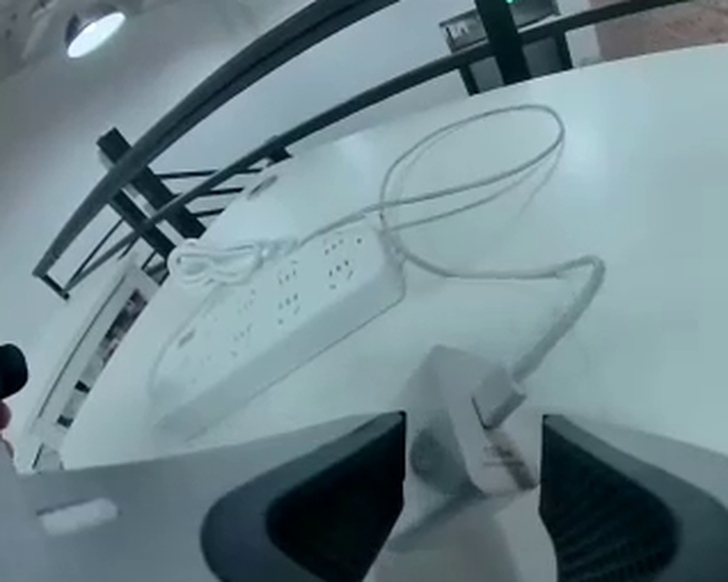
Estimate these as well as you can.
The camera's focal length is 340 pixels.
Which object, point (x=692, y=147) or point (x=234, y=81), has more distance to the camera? Point (x=234, y=81).
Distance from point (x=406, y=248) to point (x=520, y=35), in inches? About 24 in.
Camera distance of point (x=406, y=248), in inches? About 10 in.
